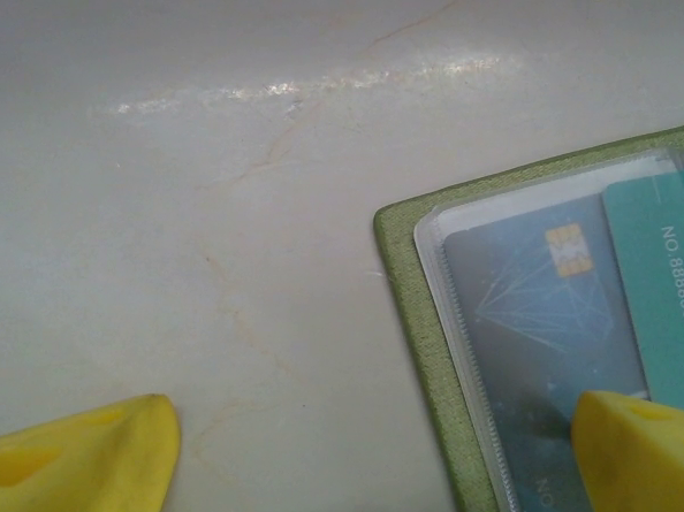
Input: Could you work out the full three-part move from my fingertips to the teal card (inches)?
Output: The move is 2.7 inches right, 1.3 inches up and 1.0 inches forward.
